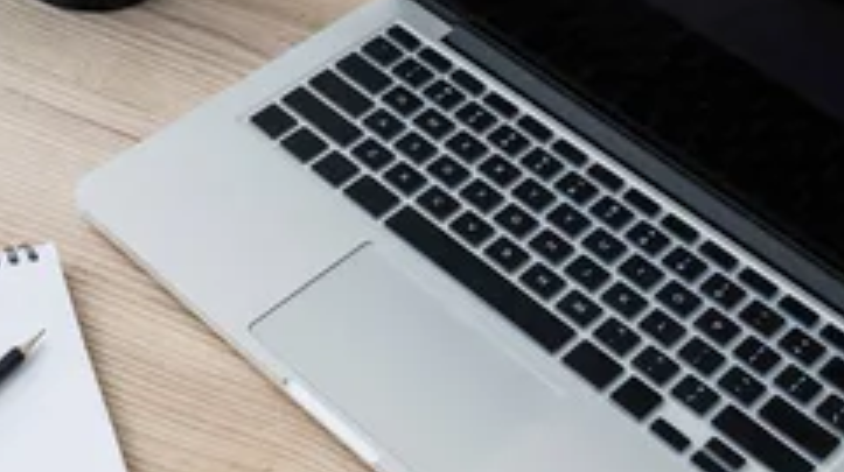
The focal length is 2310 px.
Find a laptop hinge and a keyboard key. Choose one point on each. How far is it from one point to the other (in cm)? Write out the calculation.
Laptop hinge: pixel (674, 183), depth ~ 89.8 cm
Keyboard key: pixel (481, 277), depth ~ 87.3 cm
Difference across the image ~ 8.7 cm
Depth difference = 89.8 - 87.3 = 2.5 cm
Straight-line distance = sqrt(difference across the image**2 + depth difference**2) = sqrt(8.7**2 + 2.5**2) = 9.1 cm
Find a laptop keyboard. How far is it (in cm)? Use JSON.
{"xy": [593, 267], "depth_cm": 87.2}
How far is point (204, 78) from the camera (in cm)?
96.6
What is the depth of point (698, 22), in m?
0.880
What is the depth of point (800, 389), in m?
0.838
